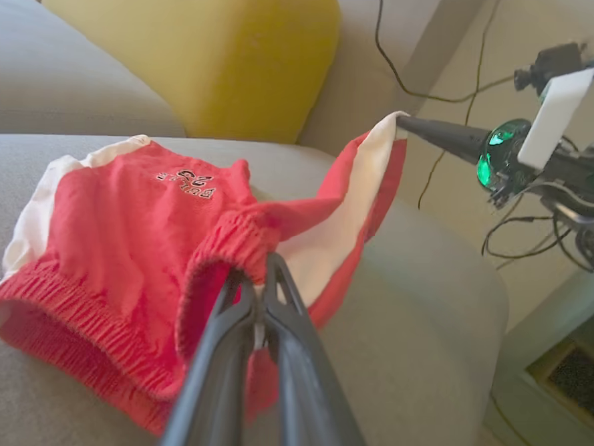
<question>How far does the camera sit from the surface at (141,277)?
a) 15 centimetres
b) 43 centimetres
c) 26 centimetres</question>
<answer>a)</answer>
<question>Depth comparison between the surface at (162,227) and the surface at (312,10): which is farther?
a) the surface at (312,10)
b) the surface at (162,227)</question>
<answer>a)</answer>
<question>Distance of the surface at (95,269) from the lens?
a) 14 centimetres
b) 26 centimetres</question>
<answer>a)</answer>
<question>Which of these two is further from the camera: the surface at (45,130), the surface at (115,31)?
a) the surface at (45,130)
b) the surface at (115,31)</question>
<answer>b)</answer>
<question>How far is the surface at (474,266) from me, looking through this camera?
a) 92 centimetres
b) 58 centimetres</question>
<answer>b)</answer>
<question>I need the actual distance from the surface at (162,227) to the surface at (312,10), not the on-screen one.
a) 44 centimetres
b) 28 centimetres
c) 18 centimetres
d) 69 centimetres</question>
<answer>d)</answer>
